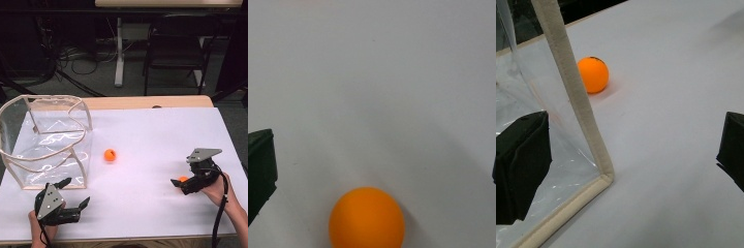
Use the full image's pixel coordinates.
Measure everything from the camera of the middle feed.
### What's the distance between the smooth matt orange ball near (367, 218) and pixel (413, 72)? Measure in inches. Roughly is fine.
Just about 5 inches.

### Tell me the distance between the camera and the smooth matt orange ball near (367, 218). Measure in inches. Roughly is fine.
About 4 inches from the camera.

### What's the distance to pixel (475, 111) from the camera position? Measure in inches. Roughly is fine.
The depth is 7 inches.

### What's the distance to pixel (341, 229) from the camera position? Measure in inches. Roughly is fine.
Roughly 4 inches.

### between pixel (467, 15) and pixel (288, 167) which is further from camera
That's pixel (467, 15).

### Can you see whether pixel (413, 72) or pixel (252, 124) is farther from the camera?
Pixel (413, 72) is deeper.

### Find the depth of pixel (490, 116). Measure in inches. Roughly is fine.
7 inches from the camera.

